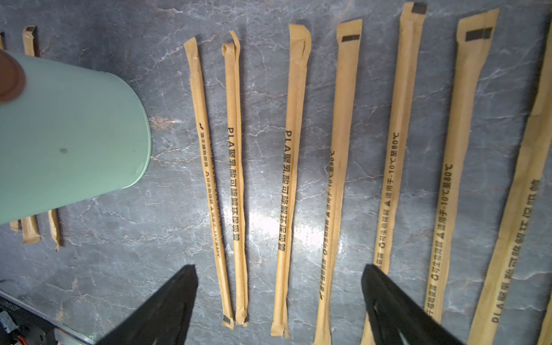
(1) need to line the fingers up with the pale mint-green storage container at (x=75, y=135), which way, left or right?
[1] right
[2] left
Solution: 2
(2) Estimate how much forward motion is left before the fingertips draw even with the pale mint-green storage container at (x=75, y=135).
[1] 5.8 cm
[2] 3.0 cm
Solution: 1
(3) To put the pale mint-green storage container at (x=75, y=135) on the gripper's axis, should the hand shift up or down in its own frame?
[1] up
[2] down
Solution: 1
